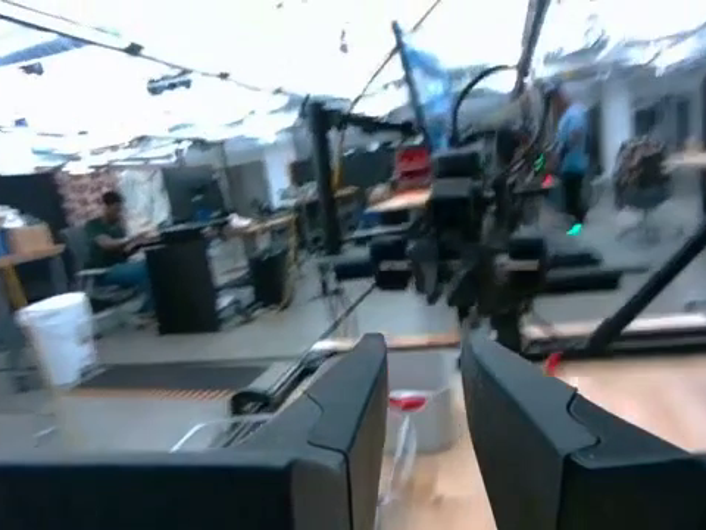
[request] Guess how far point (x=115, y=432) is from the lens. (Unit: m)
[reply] 2.79
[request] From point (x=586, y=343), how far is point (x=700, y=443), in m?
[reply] 0.26
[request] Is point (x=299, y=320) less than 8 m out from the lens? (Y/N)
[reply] Y
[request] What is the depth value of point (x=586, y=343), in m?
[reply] 0.74
